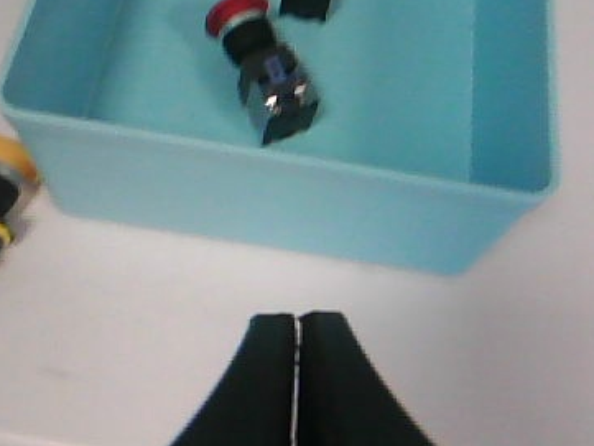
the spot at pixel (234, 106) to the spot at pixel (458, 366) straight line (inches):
7.5
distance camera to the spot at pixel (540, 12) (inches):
15.2
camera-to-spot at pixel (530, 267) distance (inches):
17.4
